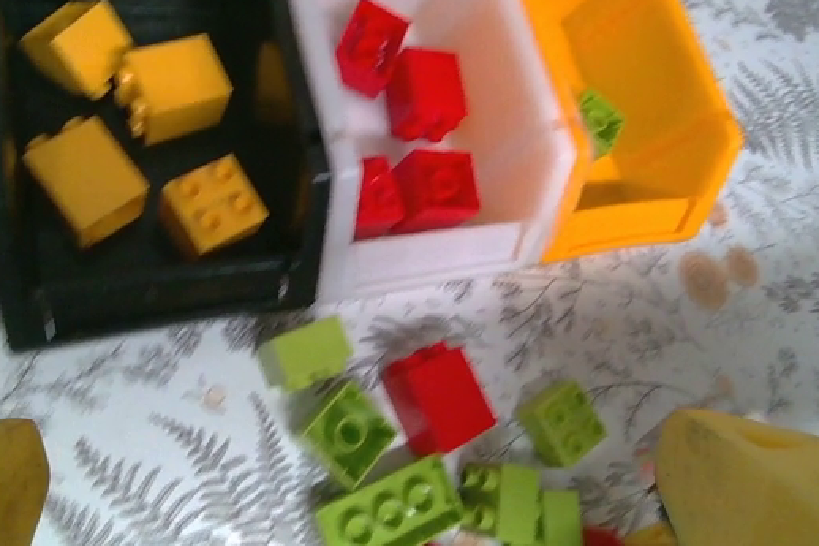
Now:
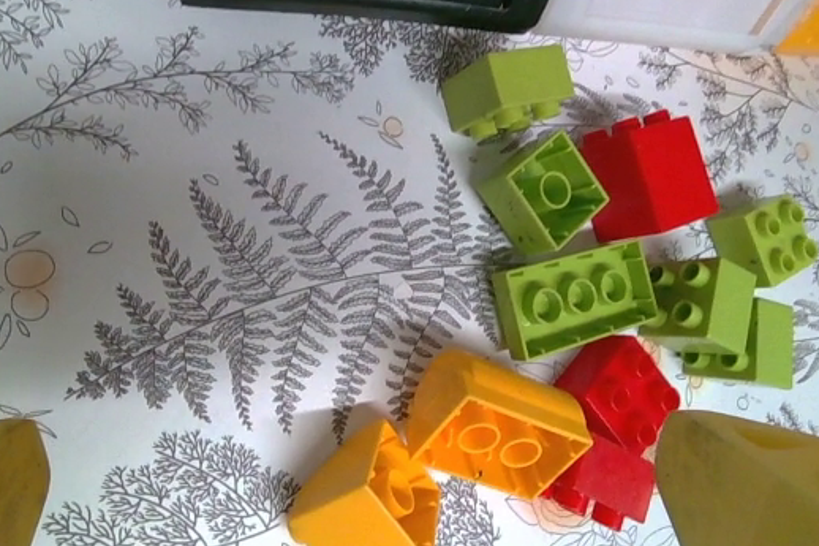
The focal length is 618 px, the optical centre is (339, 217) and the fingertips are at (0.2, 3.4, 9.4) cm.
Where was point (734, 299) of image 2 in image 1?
[518, 499]
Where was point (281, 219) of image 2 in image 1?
[121, 498]
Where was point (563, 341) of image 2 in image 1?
out of view
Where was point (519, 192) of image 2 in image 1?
[317, 443]
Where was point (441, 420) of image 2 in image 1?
out of view
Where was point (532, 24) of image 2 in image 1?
[310, 302]
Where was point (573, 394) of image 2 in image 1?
out of view
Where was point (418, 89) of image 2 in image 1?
[235, 357]
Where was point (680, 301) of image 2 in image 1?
[478, 505]
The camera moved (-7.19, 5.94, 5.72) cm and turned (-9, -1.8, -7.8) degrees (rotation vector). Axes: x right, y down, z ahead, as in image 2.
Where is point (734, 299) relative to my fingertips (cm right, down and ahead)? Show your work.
In image 1: (518, 499)
Lens distortion: small
With the camera's turn undone = (518, 499) rotated by (9, 1.8, 7.8) degrees = (496, 412)
Shift in x = 496 - 734 = -238 px
Pixels from centre = 496 - 339 = 157 px
Depth = (focal length * move right - pixels from centre * move ahead) / shift = (618 * (-7.19) - 157 * 5.72) / (-238) = (-4443.42 - 898.04) / (-238) = -5341.46 / (-238) = 22.4 cm
Right of the camera ~ 14.5 cm
Down from the camera ~ 3.0 cm
Offset = (right, down, depth) - fingertips = (14.5, 3.0, 22.4) - (0.2, 3.4, 9.4) = (14.3, -0.4, 13.0) cm
Between the fingers? no
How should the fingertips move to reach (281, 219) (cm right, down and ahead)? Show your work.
In image 1: (121, 498)
Lens distortion: small
With the camera's turn undone = (121, 498) rotated by (9, 1.8, 7.8) degrees = (126, 358)
Shift in x = 126 - 281 = -155 px
Pixels from centre = 126 - 339 = -213 px
Depth = (focal length * move right - pixels from centre * move ahead) / shift = (618 * (-7.19) - (-213) * 5.72) / (-155) = (-4443.42 - (-1218.36)) / (-155) = -3225.06 / (-155) = 20.8 cm
Right of the camera = (x - centre x) * depth / focal length = (281 - 339) * 20.8 / 618 = -2.0 cm
Down from the camera = (y - centre y) * depth / focal length = (219 - 217) * 20.8 / 618 = 0.1 cm
Offset = (right, down, depth) - fingertips = (-2.0, 0.1, 20.8) - (0.2, 3.4, 9.4) = (-2.2, -3.3, 11.4) cm
Between the fingers? no
